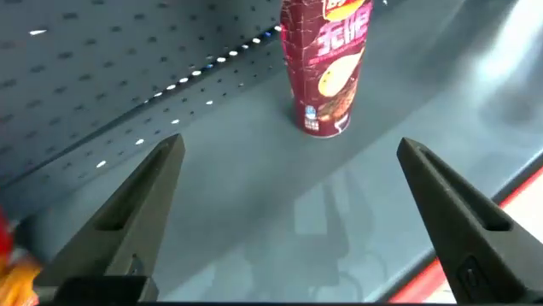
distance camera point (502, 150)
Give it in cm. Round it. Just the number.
29
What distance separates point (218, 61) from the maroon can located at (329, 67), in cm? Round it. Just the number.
15
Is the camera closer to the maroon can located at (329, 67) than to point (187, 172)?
Yes.
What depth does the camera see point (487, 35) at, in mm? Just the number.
395
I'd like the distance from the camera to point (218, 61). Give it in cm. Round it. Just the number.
33
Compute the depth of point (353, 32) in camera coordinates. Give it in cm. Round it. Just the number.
22
